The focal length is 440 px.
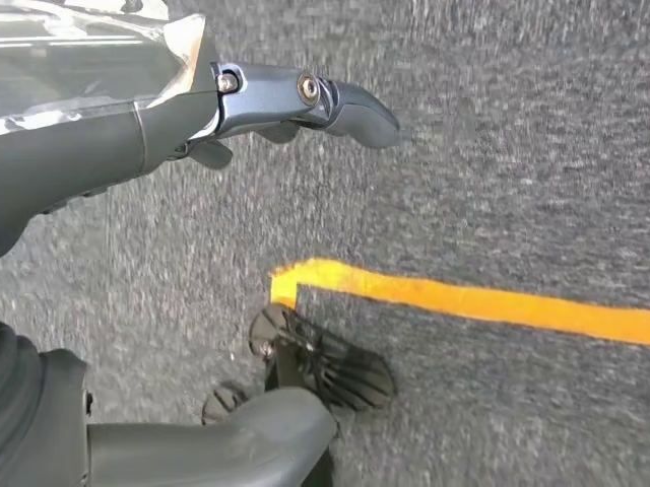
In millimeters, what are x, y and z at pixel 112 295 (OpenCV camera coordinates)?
(-193, 47, 383)

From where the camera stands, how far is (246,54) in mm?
330

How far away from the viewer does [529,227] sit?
12.16 inches

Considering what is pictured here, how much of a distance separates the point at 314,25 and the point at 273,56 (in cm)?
3.6

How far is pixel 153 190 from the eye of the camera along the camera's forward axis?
360 mm

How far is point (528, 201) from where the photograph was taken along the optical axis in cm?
30.7

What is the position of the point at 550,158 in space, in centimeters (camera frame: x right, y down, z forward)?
(14.7, -5.5, 30.0)

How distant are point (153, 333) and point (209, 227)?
112 mm

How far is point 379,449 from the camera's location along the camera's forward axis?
1.162 feet

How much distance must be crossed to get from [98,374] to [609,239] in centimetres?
43.1

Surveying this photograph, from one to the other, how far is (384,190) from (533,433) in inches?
8.07

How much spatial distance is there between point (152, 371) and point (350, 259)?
0.690 ft

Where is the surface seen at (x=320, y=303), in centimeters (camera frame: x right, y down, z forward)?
(-0.4, 4.7, 34.6)

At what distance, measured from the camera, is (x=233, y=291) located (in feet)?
1.178

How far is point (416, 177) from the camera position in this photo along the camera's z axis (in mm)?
319

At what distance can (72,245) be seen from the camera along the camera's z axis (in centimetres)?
38.3

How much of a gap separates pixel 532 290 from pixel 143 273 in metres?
0.307

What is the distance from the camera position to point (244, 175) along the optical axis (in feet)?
1.124
